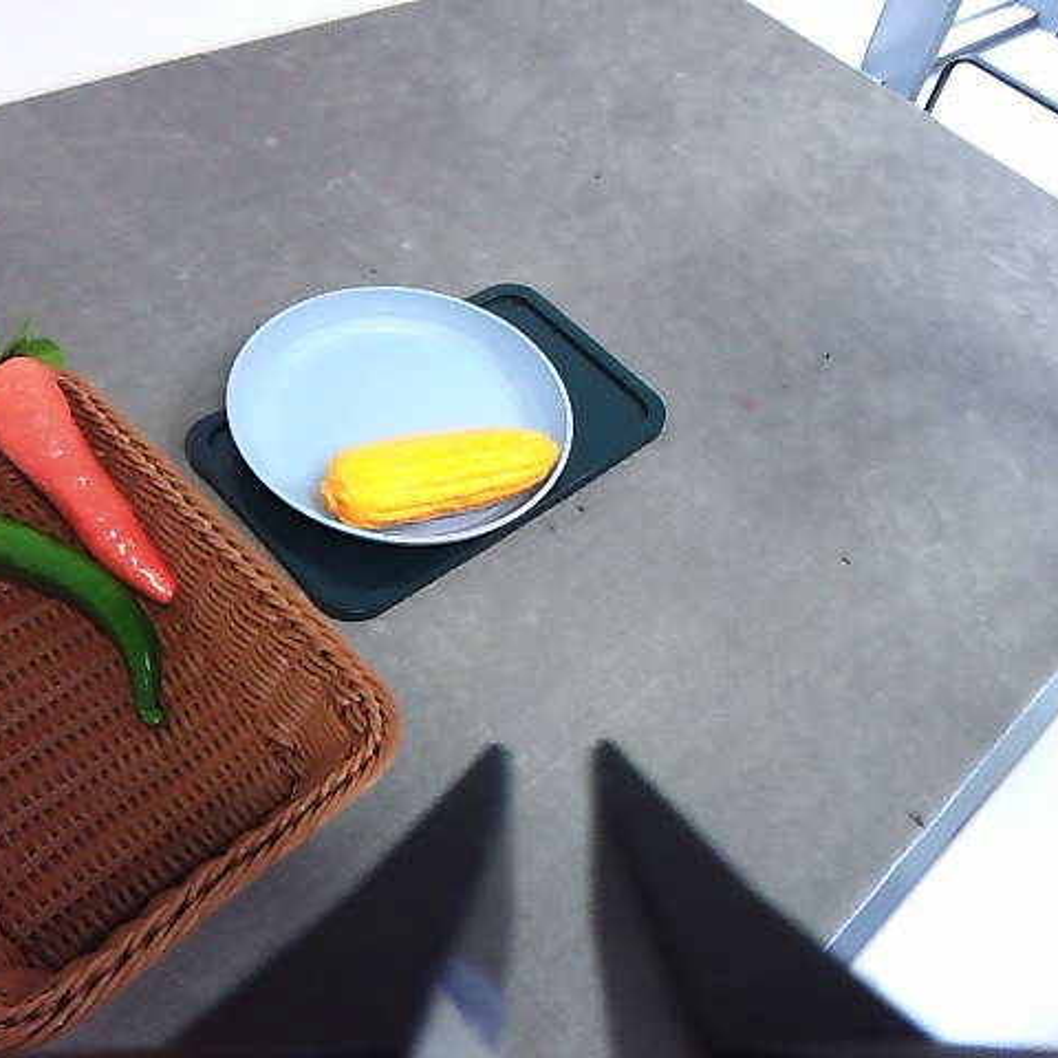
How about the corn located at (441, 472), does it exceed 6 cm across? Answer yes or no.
no
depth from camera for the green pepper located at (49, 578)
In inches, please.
Close to 18.4 in.
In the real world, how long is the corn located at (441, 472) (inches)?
close to 5.4 in
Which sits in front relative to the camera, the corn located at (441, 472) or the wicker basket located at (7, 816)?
The wicker basket is nearer the lens.
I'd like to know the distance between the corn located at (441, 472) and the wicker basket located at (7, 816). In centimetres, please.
25.7 cm
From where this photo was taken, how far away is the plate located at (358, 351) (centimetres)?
Depth: 64.1 cm.
